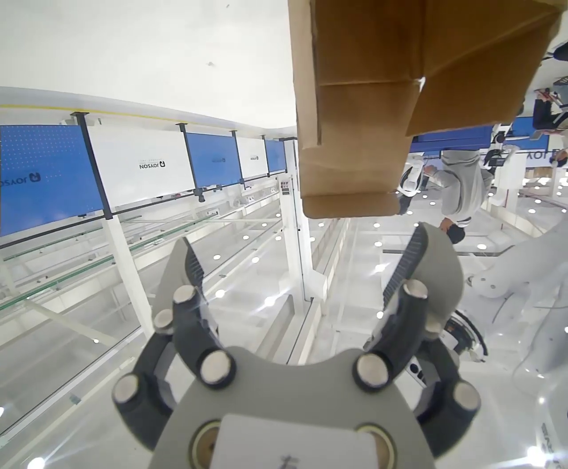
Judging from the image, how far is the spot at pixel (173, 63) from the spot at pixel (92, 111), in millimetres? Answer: 3180 millimetres
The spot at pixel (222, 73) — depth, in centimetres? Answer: 25.7 centimetres
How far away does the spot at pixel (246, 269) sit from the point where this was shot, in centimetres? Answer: 600.7 centimetres
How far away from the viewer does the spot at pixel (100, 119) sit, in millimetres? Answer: 2447 millimetres
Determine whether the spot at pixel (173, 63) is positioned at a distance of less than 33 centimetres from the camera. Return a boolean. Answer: true
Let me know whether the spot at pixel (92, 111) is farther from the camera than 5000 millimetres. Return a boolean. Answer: false
